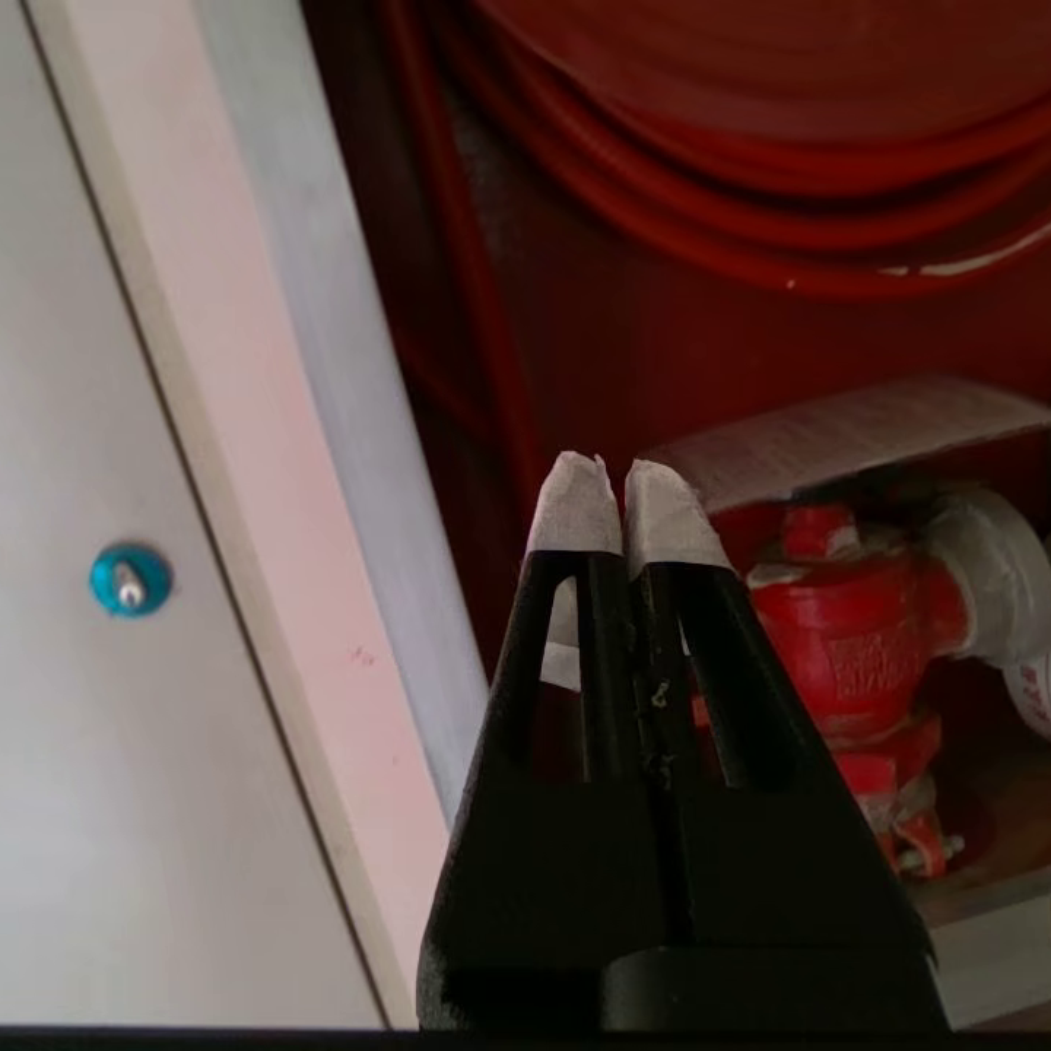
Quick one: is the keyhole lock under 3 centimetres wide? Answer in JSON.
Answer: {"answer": false}
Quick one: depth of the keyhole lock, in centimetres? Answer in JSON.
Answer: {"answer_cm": 60.3}
